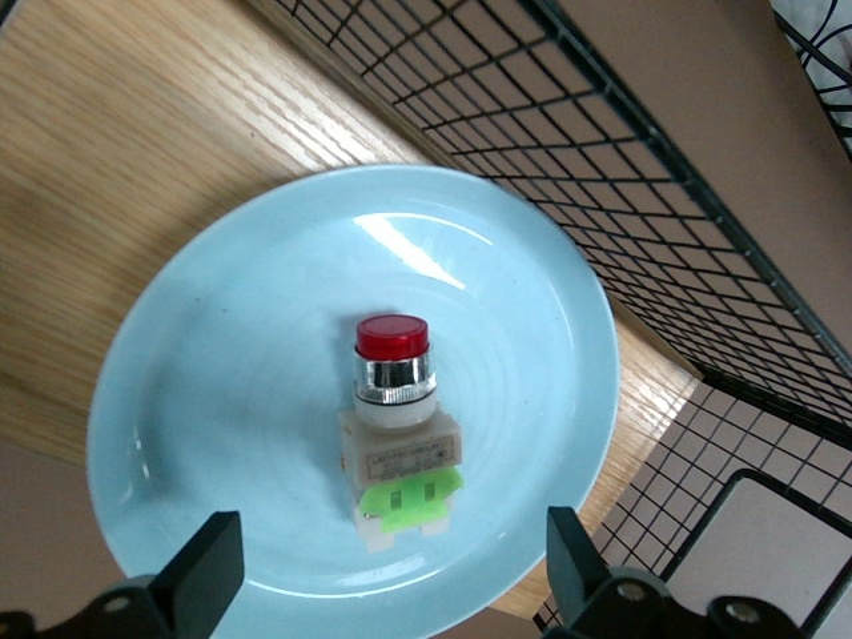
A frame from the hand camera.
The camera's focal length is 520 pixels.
If I'm the end effector, what's the offset to the red button from my fingertips in centimeters?
Answer: About 0.2 cm to the left, 2.7 cm up and 0.6 cm forward.
If I'm the end effector, what's the offset to the plate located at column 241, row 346 from my fingertips in centimeters?
Answer: About 5.1 cm to the left, 5.5 cm up and 0.9 cm forward.
